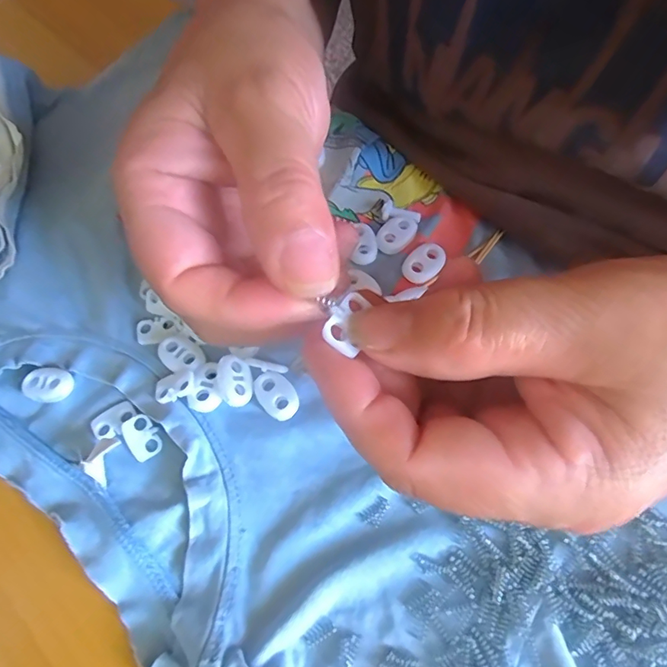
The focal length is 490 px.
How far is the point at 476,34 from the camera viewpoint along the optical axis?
190mm

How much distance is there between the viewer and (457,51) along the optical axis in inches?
7.79

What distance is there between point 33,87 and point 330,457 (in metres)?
0.257

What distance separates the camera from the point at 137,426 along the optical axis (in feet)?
0.671

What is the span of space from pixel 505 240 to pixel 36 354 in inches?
8.71

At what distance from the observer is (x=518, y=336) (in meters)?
0.113

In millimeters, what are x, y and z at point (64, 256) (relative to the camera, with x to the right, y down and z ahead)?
(-133, -38, 243)

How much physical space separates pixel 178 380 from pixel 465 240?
0.147 metres

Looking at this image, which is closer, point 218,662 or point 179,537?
point 218,662

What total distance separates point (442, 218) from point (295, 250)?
13.5 centimetres

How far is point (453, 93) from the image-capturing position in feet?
0.690

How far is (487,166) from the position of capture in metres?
0.223

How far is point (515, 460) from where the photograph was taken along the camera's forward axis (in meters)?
0.106

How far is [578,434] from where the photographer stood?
10.6 cm

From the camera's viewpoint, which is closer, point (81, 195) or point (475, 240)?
point (475, 240)

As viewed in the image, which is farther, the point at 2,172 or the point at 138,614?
the point at 2,172

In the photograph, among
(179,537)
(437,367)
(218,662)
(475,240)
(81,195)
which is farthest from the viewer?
(81,195)

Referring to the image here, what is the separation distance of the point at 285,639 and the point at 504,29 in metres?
0.234

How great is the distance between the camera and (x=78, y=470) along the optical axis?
0.200 m

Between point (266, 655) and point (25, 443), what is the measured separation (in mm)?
129

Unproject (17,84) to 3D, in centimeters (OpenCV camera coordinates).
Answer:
(-16.1, -12.7, 25.0)

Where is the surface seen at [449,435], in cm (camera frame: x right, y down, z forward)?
(2.7, 2.3, 11.2)

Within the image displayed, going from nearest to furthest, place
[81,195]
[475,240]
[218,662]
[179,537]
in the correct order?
[218,662] < [179,537] < [475,240] < [81,195]
